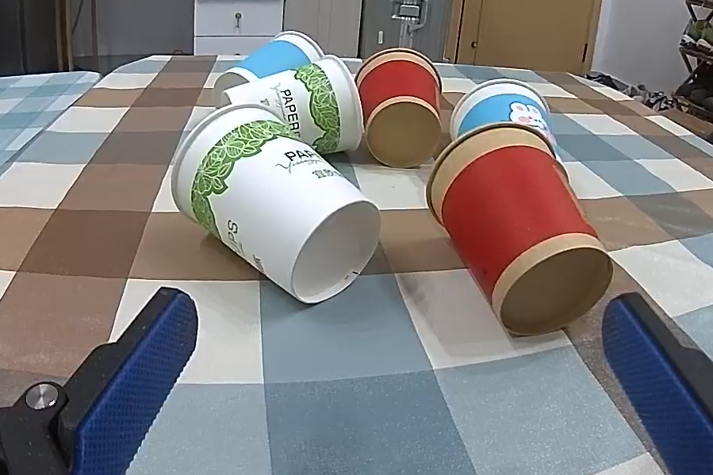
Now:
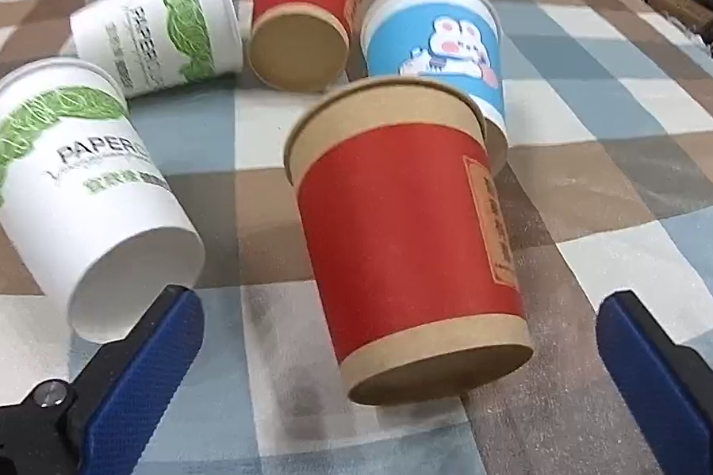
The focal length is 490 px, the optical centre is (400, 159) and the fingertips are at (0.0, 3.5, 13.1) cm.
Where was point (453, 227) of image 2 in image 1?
[556, 196]
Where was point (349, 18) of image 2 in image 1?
[438, 113]
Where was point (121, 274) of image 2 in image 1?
[324, 247]
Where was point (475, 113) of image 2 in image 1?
[552, 153]
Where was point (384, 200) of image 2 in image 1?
[515, 184]
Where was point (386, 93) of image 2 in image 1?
[499, 131]
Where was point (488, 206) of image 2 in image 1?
[572, 194]
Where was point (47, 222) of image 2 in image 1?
[278, 197]
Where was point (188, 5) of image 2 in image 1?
[324, 91]
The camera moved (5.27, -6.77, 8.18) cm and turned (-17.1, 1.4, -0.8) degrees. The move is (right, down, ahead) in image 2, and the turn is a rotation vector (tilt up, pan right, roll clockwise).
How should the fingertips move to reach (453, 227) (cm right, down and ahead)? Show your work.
In image 1: (556, 196)
Lens distortion: small
Corrected for the turn = (556, 196) rotated by (17.1, -1.4, 0.8) degrees = (547, 50)
Parallax in y = 50 - 227 = -177 px
Pixels from centre = 50 - 159 = -109 px
Depth = (focal length * move down - pixels from centre * move ahead) / parallax = (490 * (-6.77) - (-109) * 8.18) / (-177) = (-3317.3 - (-891.62)) / (-177) = -2425.68 / (-177) = 13.7 cm
Right of the camera = (x - centre x) * depth / focal length = (453 - 400) * 13.7 / 490 = 1.5 cm
Down from the camera = (y - centre y) * depth / focal length = (227 - 159) * 13.7 / 490 = 1.9 cm
From the fingertips = (right, down, depth) - fingertips = (1.5, 1.9, 13.7) - (0.0, 3.5, 13.1) = (1.5, -1.6, 0.6) cm
Between the fingers? maybe
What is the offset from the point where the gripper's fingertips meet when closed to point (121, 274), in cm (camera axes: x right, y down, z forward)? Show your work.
In image 1: (324, 247)
Lens distortion: too large to triangulate
Estimated depth: about 13.0 cm
Right of the camera: about -8.5 cm
Down from the camera: about 3.5 cm
From the fingertips = (right, down, depth) - fingertips = (-8.5, 3.5, 13.0) - (0.0, 3.5, 13.1) = (-8.5, 0.0, -0.1) cm
Between the fingers? no
